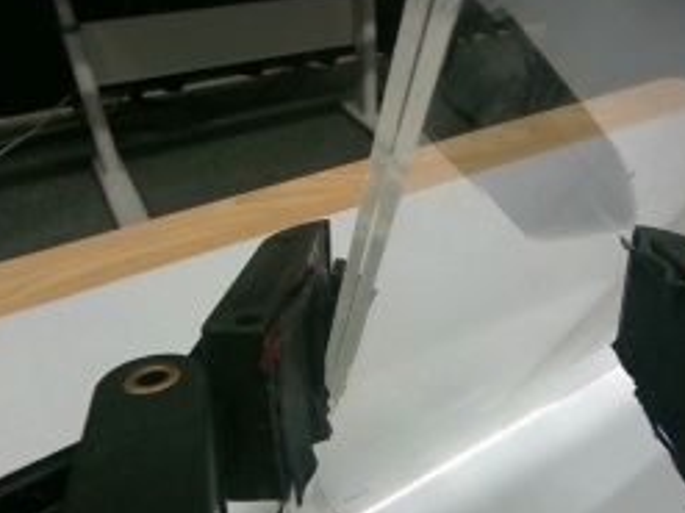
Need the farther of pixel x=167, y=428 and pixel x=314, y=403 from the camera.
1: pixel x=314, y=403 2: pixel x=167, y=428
1
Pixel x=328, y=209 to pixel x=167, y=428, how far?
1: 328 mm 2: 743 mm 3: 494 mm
1
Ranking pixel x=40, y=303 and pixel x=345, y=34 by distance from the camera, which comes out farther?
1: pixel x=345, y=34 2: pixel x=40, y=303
1
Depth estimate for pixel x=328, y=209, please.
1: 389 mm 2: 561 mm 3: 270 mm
1
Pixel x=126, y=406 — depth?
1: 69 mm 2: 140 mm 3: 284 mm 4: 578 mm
1
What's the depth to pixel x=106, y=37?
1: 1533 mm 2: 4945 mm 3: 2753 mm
1
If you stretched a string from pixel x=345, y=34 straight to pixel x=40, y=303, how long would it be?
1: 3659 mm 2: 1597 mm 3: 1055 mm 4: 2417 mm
2
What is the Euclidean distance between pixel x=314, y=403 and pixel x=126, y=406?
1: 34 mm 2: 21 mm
1
